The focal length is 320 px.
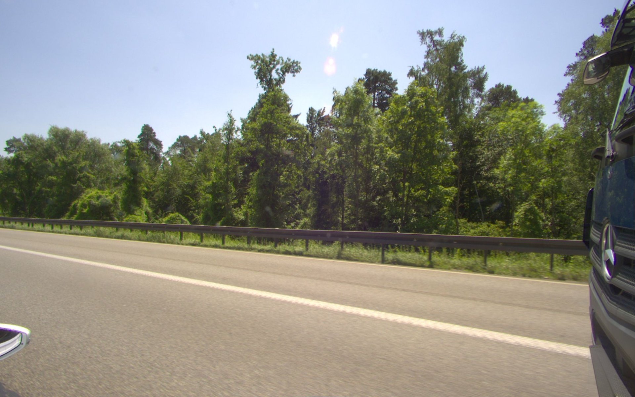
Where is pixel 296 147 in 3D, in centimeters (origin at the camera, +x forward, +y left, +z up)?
(2518, 165, 425)

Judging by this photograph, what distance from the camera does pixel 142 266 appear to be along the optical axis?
27.3 ft

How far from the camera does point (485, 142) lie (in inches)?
1082

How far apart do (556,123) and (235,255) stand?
16718 millimetres

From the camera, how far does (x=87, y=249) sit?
1159 cm

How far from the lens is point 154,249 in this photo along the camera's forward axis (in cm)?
1151

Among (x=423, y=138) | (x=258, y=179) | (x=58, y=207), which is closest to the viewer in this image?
(x=423, y=138)

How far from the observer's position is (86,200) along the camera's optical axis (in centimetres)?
3556

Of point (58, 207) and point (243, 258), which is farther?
point (58, 207)

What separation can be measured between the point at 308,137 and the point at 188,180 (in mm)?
25816

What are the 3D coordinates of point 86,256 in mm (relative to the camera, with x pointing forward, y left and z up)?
(9808, 6995, -1516)

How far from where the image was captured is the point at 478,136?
2823 cm

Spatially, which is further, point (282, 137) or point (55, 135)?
point (55, 135)

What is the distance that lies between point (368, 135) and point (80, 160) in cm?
4116

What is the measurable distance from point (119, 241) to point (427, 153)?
16.5 meters

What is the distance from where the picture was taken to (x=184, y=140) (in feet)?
237

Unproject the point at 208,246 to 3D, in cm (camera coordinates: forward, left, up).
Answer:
(1229, 413, -154)

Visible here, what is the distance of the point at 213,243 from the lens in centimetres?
1289

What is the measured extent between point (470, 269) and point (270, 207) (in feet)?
60.7

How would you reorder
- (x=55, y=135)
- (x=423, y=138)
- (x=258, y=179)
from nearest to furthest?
(x=423, y=138), (x=258, y=179), (x=55, y=135)

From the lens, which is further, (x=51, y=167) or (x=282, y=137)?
(x=51, y=167)

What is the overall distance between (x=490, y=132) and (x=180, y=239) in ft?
76.9

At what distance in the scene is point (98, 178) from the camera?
50133mm
